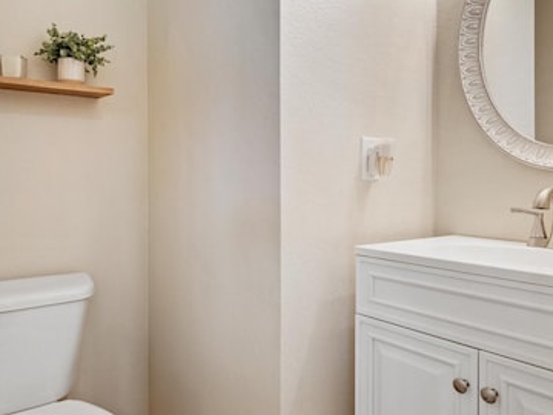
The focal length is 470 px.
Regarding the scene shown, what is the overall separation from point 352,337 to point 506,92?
0.85 m

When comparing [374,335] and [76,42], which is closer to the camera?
[374,335]

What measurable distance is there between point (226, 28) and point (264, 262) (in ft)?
2.31

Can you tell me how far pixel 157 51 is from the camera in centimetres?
174

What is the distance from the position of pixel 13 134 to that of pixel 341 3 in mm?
1141

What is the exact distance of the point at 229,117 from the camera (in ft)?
4.57

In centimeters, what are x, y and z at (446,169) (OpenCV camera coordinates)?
(55, -13, 165)

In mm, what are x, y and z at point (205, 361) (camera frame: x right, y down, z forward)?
(-240, 504, 1538)

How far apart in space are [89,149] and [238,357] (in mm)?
919

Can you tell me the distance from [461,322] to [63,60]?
1395 mm

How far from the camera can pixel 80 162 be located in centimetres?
165

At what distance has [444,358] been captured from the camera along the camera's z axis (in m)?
1.15

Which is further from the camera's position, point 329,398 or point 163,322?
point 163,322

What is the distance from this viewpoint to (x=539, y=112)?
4.73 ft

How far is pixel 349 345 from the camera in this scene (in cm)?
142

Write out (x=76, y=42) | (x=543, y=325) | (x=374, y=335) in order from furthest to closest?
(x=76, y=42)
(x=374, y=335)
(x=543, y=325)

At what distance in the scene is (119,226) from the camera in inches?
69.5

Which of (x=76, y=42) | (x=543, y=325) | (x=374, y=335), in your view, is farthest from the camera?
(x=76, y=42)

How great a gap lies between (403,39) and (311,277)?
822 mm

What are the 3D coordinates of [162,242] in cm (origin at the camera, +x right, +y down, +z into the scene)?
(-44, 13, 176)

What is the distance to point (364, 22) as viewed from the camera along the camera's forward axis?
4.69 ft

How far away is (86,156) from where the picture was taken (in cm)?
166

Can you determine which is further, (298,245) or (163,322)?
(163,322)
